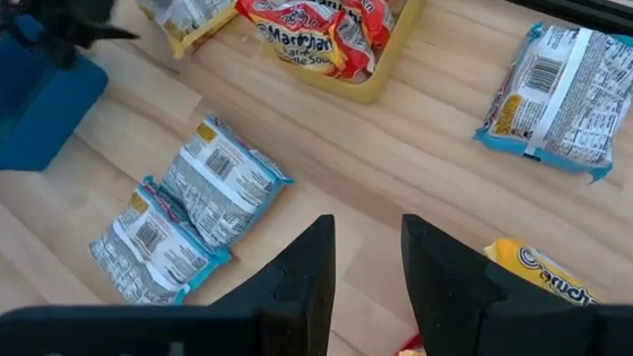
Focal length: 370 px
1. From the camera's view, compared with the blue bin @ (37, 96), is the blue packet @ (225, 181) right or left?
right
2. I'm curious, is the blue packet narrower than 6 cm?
nope
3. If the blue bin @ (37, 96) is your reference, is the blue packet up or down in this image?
down
